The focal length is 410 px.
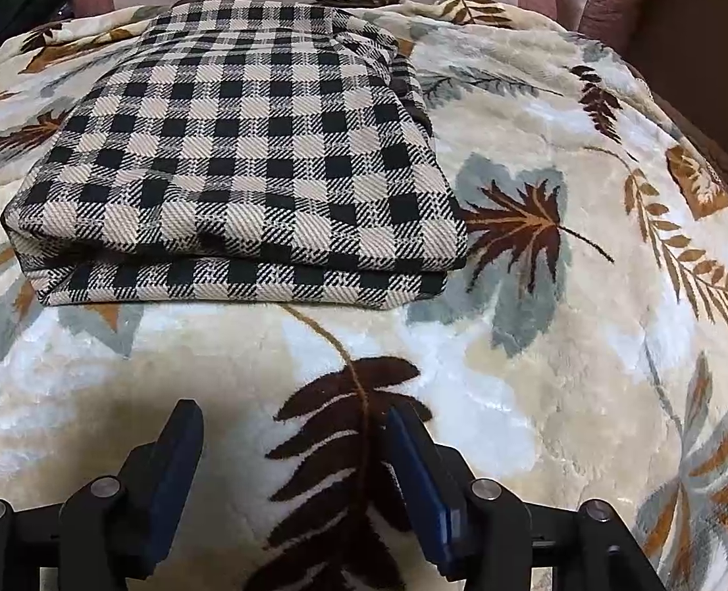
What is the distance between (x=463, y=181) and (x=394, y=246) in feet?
0.369

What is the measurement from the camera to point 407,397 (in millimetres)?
151

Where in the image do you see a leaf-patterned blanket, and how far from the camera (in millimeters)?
(598,311), 186 millimeters

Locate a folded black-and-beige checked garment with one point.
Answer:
(247, 159)

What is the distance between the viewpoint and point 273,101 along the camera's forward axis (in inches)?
7.67

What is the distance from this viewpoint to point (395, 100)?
0.190 meters

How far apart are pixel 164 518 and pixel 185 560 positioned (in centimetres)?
5.8

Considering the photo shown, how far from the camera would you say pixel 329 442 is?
13.6 cm

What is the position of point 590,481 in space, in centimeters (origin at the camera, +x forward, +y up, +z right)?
(13.1, -7.1, 9.3)

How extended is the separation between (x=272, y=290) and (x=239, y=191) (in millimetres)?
44

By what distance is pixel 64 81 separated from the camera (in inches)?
12.44

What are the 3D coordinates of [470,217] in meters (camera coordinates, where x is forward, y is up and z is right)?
(0.225, 0.044, 0.062)

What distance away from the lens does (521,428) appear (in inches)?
5.79

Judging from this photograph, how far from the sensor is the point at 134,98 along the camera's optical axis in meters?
0.174

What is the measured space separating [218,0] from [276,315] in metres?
0.311

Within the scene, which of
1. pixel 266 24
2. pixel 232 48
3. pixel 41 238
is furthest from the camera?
pixel 266 24

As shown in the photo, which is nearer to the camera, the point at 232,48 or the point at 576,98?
the point at 232,48

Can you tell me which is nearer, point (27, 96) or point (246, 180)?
point (246, 180)

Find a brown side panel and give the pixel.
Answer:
(709,47)

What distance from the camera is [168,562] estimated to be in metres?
0.100
